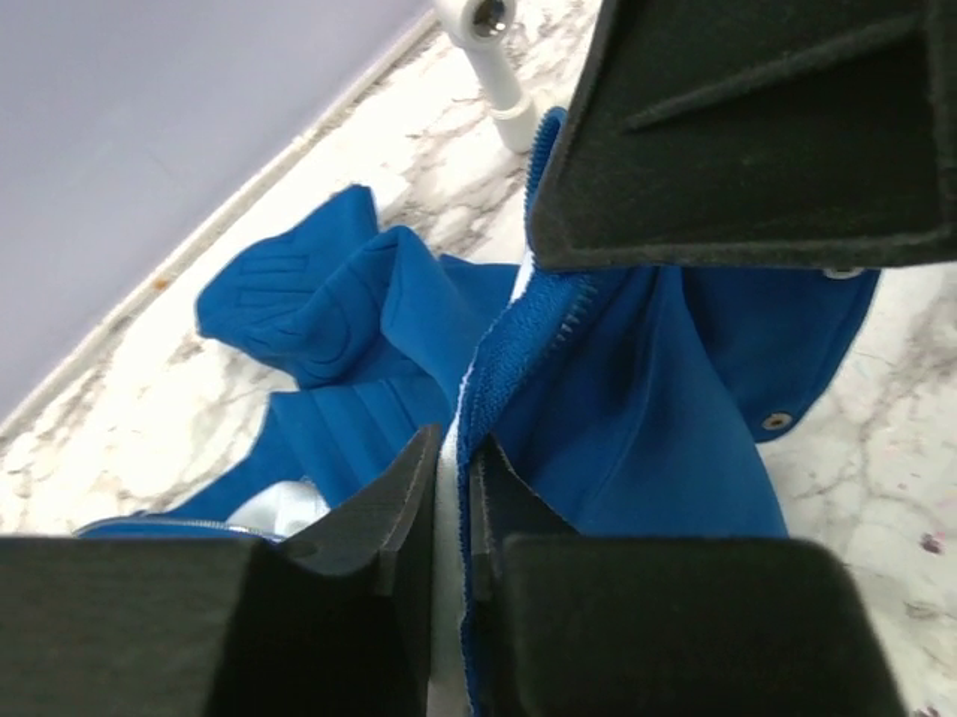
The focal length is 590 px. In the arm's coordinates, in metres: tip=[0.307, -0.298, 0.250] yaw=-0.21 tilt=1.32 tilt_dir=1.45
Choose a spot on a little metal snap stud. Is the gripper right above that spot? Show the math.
Little metal snap stud: at (775, 421)
Spot straight below the gripper: (603, 551)
Error right in the image ≈ 0.097 m
Error up in the image ≈ 0.047 m
Image right, in the arm's axes = (cos(yaw), sin(yaw)) = (cos(-0.21), sin(-0.21)) = (0.978, -0.208)
Image up, in the arm's axes = (-sin(yaw), cos(yaw)) = (0.208, 0.978)
Move = error right * image right + error up * image up = 0.097 * (0.978, -0.208) + 0.047 * (0.208, 0.978) = (0.105, 0.026) m
Target = tip + move = (0.307, -0.298) + (0.105, 0.026) = (0.412, -0.272) m
Distance to move = sqrt(0.105^2 + 0.026^2) = 0.108 m
Lined up (within 0.02 m)? 0.108 >= 0.02, so no
